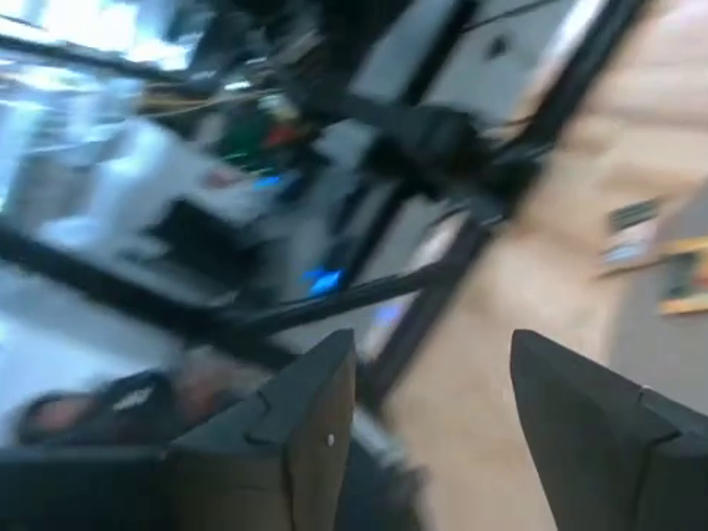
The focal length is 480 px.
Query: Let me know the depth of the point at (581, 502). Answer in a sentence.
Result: Measured from the camera, the point at (581, 502) is 7.3 centimetres away.
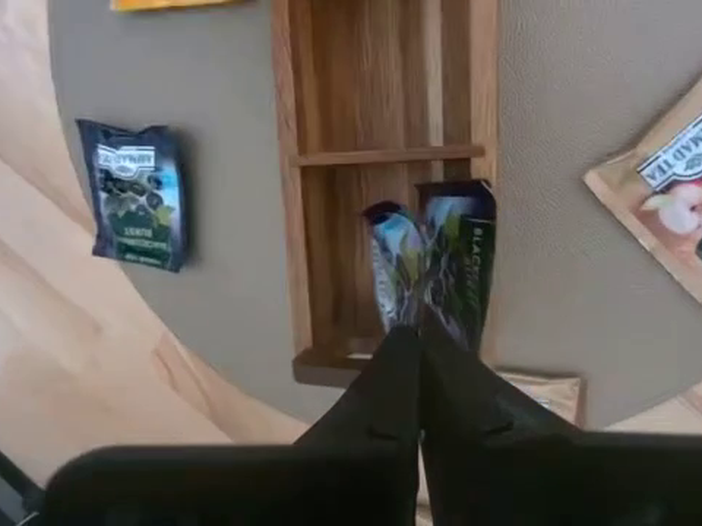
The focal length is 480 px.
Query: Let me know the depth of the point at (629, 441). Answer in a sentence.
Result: Measured from the camera, the point at (629, 441) is 3.5 centimetres away.
